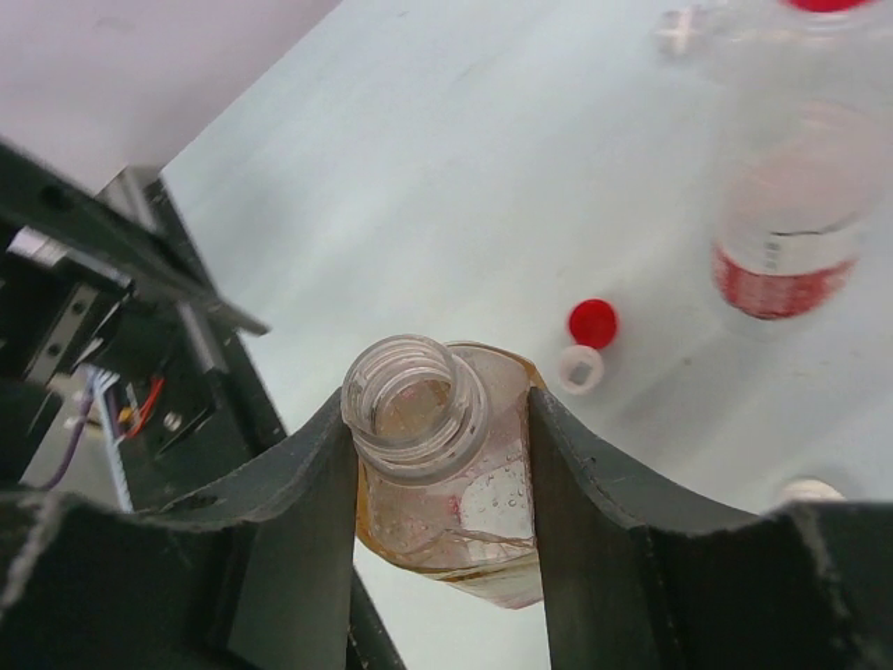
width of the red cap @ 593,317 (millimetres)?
31 mm
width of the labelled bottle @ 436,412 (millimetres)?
39 mm
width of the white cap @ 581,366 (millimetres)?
28 mm
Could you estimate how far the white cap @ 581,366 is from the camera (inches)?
14 in
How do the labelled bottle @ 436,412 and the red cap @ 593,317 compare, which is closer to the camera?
The labelled bottle
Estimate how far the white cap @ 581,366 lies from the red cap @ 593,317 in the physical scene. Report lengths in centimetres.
3 cm
